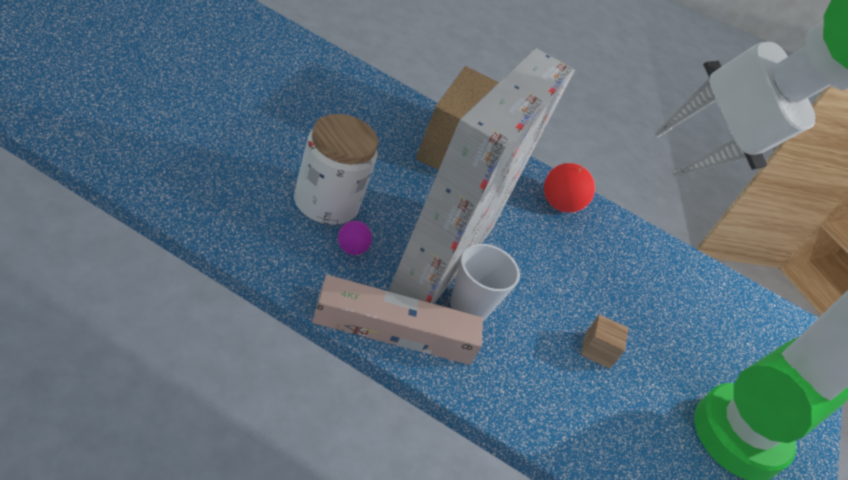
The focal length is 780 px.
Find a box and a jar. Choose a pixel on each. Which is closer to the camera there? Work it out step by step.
Box: at (479, 174), depth ~ 79.0 cm
Jar: at (336, 168), depth ~ 93.2 cm
Depths: 79.0 < 93.2
Closer to the camera: box
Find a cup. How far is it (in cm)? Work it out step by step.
Pixel: (487, 273)
Edge pixels: (473, 314), (497, 248)
Span in the image = sqrt((497 - 473)**2 + (314 - 248)**2) = 70 px
True span ~ 8.8 cm
Distance = focal length * true span / span in the image = 780 * 8.8 / 70 = 98.1 cm
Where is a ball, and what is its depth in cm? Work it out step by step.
Pixel: (355, 238)
Edge pixels: (338, 238), (371, 238)
Span in the image = 371 - 338 = 33 px
True span ~ 4.1 cm
Distance = focal length * true span / span in the image = 780 * 4.1 / 33 = 96.9 cm
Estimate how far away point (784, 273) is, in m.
2.528
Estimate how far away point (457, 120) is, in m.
1.085
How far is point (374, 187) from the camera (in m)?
1.082
